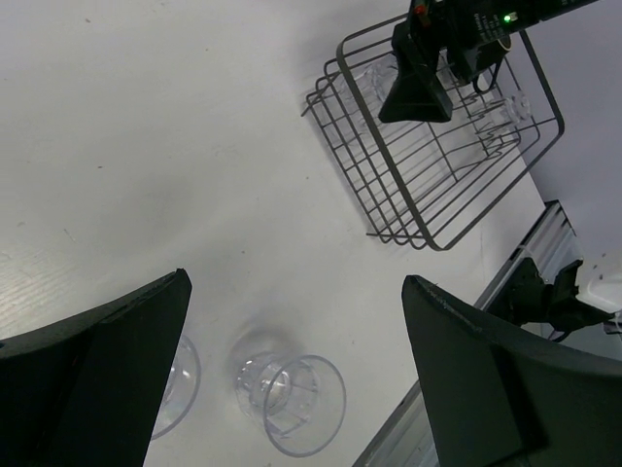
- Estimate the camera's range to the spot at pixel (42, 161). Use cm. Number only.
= 32.6
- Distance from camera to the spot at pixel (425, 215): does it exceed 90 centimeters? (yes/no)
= no
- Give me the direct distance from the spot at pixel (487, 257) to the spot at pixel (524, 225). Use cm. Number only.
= 14.2
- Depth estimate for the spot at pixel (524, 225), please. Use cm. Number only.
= 71.6
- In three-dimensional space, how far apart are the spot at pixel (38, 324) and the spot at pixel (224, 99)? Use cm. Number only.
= 28.4
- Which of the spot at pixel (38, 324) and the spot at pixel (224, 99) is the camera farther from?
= spot at pixel (224, 99)
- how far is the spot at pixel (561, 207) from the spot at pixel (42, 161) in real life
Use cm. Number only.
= 89.8
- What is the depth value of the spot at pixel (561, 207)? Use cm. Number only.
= 79.7
